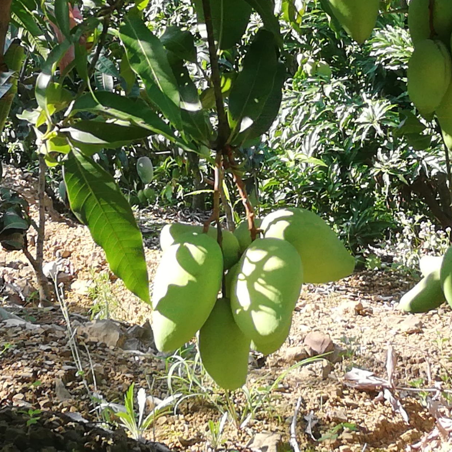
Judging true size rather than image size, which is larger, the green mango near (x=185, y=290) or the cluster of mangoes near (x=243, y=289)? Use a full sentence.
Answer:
Physically, out of the cluster of mangoes near (x=243, y=289) and the green mango near (x=185, y=290), the larger is the cluster of mangoes.
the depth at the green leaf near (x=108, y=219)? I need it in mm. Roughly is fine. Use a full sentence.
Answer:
From the lens, the green leaf near (x=108, y=219) is about 1015 mm away.
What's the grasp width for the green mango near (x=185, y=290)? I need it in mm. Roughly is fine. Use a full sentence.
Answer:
A gripper closing on the green mango near (x=185, y=290) needs an opening of about 61 mm.
